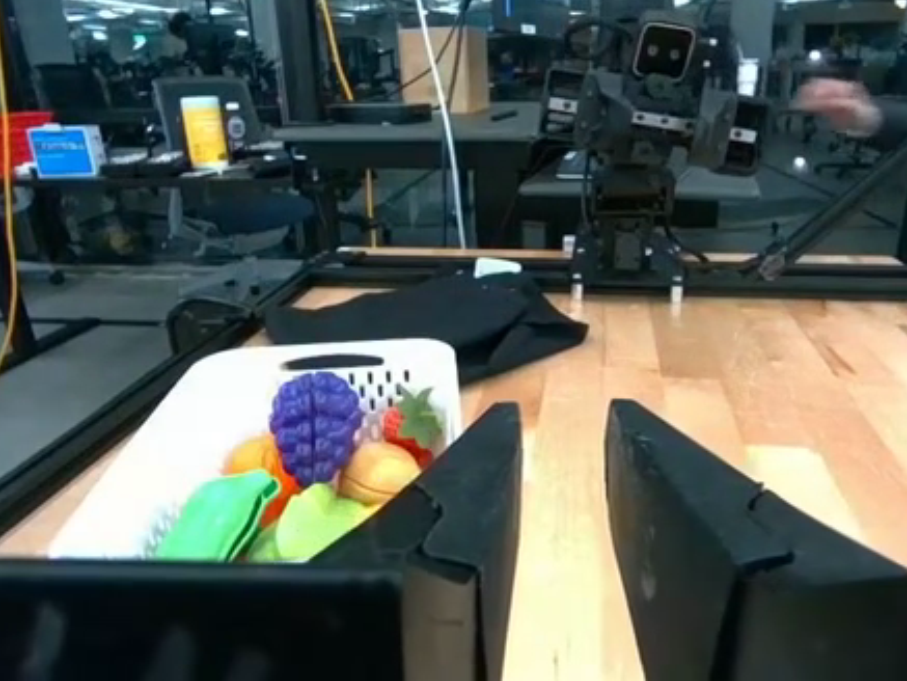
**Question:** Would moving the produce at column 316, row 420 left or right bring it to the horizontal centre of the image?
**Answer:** Right.

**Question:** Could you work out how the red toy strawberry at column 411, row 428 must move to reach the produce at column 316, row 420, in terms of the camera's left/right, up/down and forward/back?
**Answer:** Left: 1.9 inches / up: 0.3 inches / back: 0.9 inches.

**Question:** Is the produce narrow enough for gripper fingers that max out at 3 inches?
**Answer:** Yes.

